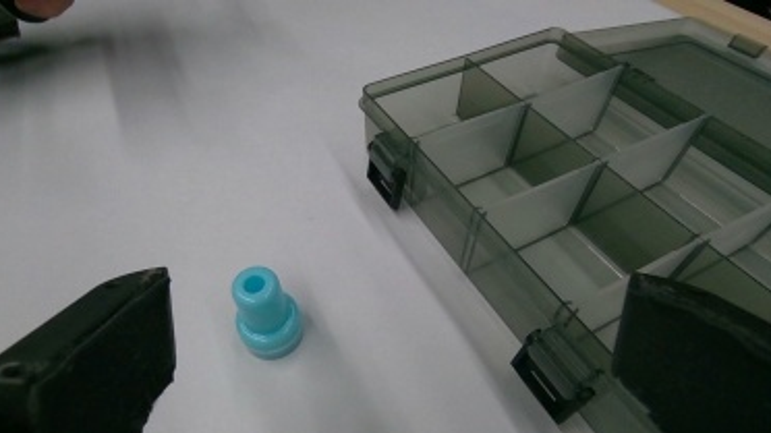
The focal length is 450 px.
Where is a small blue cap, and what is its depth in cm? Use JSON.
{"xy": [266, 318], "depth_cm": 16.8}
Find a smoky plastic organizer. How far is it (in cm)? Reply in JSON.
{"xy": [579, 150], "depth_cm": 19.7}
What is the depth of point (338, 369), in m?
0.18
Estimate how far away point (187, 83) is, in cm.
31.7
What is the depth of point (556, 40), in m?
0.26
